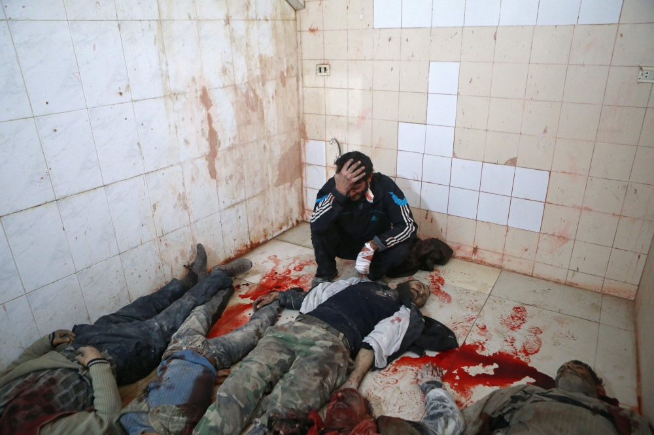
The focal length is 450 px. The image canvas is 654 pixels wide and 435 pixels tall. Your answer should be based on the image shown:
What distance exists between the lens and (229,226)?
145 inches

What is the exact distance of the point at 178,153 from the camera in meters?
3.14

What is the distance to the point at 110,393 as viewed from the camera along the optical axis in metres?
2.08

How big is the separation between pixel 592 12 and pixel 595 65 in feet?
1.02

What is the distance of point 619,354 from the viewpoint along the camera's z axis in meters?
2.58

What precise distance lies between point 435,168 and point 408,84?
68 centimetres

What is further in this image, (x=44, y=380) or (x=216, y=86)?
(x=216, y=86)

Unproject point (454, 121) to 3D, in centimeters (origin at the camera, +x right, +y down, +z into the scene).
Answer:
(96, -72, 337)

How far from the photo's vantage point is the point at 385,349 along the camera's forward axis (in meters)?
2.49

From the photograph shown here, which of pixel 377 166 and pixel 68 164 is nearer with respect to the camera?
pixel 68 164

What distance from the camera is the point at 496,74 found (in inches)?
122

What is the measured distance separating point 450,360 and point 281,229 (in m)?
2.17

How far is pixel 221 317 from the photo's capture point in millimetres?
3008

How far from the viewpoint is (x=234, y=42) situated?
3.38 m

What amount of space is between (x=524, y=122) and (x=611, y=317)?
1395 mm

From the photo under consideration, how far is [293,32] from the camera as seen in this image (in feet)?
12.7

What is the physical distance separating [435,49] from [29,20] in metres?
2.51

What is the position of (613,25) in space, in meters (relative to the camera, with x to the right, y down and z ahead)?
(1.70, -1.14, 2.66)

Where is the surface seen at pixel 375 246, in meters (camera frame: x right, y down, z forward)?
(0.34, 0.20, 3.17)

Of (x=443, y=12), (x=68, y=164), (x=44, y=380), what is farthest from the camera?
(x=443, y=12)

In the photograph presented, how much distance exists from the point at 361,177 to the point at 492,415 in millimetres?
1570

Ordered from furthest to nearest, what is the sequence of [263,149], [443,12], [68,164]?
[263,149], [443,12], [68,164]
